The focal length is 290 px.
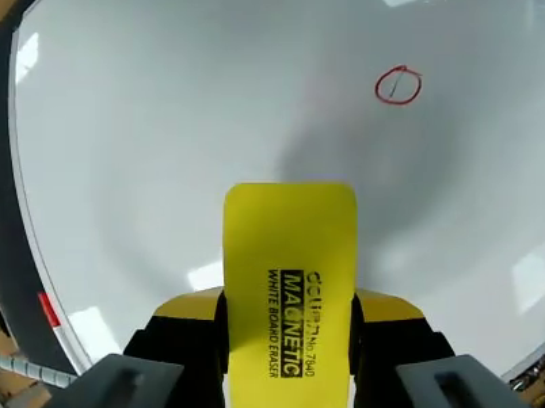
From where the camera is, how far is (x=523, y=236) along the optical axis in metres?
0.145

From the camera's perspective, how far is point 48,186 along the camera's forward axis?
200mm

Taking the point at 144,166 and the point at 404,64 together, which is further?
the point at 144,166

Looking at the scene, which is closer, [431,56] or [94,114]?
[431,56]

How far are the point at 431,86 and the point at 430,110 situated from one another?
0.056 ft

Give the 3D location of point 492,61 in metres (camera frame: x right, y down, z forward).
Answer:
(0.158, -0.097, 0.140)

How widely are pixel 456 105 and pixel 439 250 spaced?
0.309ft

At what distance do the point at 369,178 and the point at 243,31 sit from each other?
5.00 inches

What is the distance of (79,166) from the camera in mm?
192

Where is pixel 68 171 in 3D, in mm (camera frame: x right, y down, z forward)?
(-172, -21, 195)

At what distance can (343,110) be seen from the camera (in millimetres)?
161

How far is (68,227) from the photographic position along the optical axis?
7.78 inches

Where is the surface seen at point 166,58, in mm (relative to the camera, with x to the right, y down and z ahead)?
(-78, -101, 176)

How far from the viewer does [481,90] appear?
14.4 centimetres

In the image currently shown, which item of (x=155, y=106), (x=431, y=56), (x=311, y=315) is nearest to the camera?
(x=311, y=315)

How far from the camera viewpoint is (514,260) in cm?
14.8

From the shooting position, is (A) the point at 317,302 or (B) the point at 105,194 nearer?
(A) the point at 317,302

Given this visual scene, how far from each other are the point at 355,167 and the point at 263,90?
74mm

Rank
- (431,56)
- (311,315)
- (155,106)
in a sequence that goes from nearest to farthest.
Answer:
(311,315), (431,56), (155,106)

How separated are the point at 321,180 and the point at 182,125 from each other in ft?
0.318

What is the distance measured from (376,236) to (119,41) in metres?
0.241

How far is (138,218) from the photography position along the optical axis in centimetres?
18.5

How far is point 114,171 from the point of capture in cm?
18.7
